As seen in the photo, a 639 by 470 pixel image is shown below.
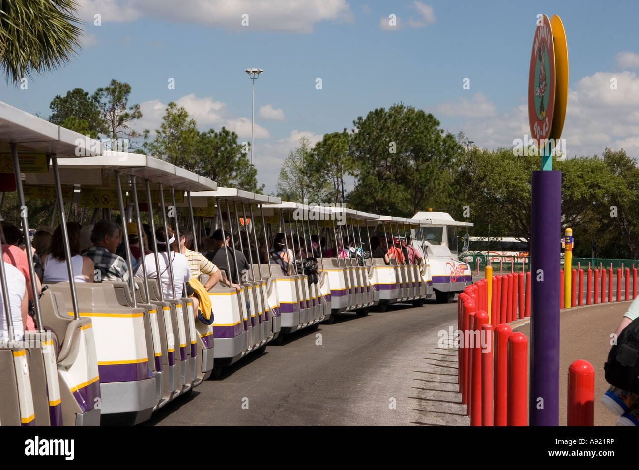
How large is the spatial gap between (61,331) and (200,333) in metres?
3.58

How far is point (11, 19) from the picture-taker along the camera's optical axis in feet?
50.0

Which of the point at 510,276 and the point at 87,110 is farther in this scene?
the point at 87,110

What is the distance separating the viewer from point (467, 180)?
60281 millimetres

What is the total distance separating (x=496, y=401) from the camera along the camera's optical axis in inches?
270

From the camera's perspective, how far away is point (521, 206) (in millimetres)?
59344

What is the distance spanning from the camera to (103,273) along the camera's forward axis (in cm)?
851

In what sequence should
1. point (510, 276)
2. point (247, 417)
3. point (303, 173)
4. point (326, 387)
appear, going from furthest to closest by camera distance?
point (303, 173) → point (510, 276) → point (326, 387) → point (247, 417)

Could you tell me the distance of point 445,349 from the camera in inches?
581

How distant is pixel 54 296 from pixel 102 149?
120 cm

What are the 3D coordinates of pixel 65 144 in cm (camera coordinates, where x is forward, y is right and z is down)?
(599, -172, -61)

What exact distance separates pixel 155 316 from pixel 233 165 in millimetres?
31200

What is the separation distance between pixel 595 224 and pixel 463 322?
60.5m

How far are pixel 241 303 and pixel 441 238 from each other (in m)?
16.4

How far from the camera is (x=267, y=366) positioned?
12422 mm

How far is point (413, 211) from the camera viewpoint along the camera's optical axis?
50531 mm

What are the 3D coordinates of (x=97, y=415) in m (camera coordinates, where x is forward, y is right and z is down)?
(6.56, -1.64, 1.33)

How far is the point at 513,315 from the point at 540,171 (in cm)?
1473

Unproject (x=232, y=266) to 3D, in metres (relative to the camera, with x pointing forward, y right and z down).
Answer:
(12.80, -1.25, 0.45)

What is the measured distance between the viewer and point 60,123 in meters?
48.2

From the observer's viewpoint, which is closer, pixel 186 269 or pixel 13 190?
pixel 13 190

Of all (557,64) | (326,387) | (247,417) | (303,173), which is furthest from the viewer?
(303,173)
